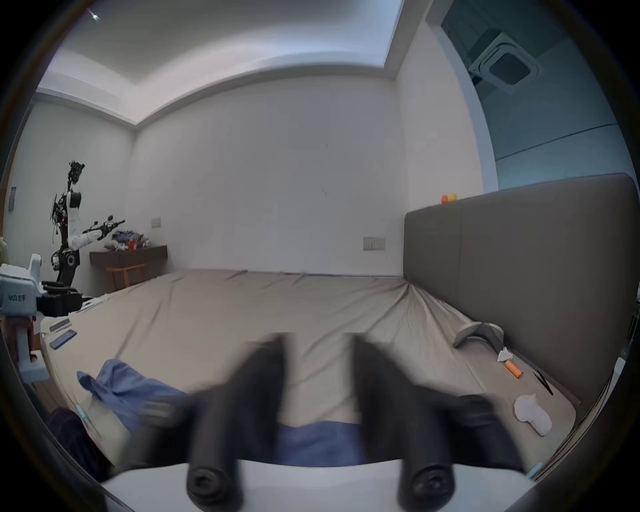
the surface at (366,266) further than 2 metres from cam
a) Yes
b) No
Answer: b
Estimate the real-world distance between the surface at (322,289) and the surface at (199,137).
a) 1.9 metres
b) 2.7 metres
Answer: a
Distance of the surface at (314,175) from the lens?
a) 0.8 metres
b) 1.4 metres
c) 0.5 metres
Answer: b
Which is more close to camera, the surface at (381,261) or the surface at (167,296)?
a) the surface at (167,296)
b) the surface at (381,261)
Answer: a
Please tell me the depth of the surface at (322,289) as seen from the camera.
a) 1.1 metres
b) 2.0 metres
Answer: a
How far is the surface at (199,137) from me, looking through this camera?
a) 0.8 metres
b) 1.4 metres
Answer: b
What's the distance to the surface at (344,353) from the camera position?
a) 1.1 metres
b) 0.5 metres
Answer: b
